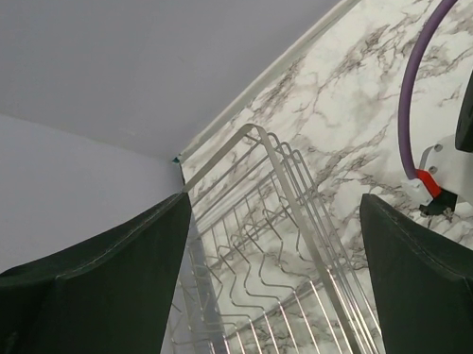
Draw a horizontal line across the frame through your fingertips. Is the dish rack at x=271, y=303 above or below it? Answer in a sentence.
The dish rack at x=271, y=303 appears below the fingertips in the frame.
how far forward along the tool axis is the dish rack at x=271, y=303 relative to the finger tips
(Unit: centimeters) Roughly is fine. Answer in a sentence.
The remaining forward travel before the fingers are even with the dish rack at x=271, y=303 is 9 centimeters.
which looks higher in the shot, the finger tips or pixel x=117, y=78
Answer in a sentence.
In the shot, pixel x=117, y=78 appears higher than the finger tips.
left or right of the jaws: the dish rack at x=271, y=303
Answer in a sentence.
Compared with the jaws, the dish rack at x=271, y=303 is off to the left.
